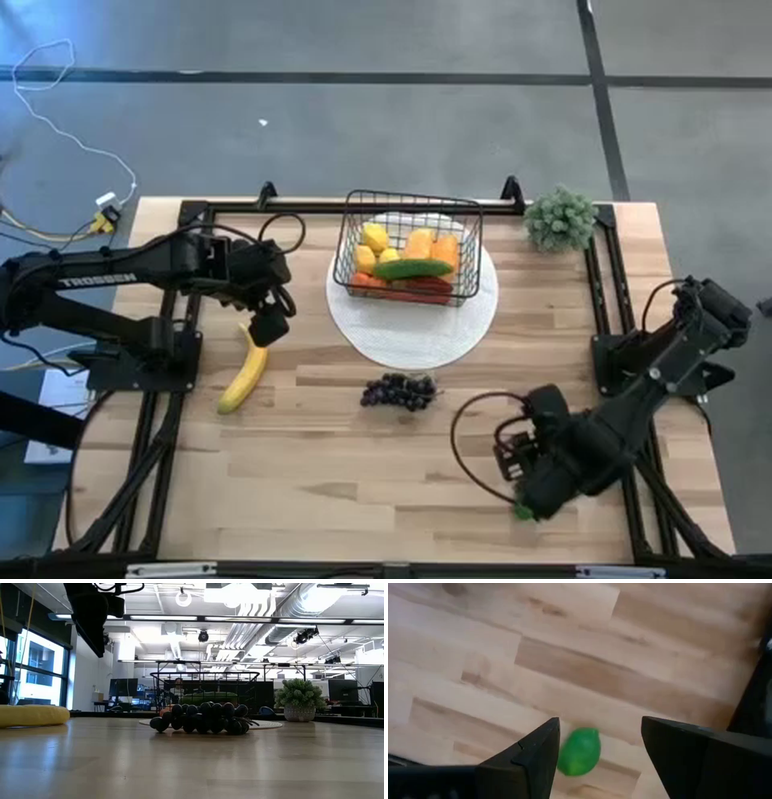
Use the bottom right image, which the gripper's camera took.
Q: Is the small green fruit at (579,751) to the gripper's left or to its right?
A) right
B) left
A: B
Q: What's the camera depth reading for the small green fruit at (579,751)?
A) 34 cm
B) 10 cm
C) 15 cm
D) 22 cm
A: D
